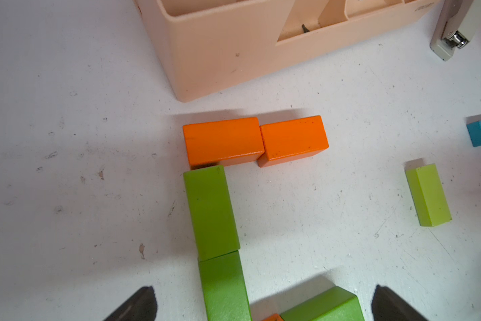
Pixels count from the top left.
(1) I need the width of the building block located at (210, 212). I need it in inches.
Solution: It measures about 1.1 in.
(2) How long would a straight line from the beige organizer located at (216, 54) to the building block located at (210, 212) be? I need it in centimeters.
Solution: It comes to 10.0 cm.
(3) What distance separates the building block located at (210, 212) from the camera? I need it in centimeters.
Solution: About 15.9 cm.
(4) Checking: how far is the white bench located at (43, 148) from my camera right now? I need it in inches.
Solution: Roughly 6.4 in.
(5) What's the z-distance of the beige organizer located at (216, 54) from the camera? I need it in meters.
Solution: About 0.150 m.
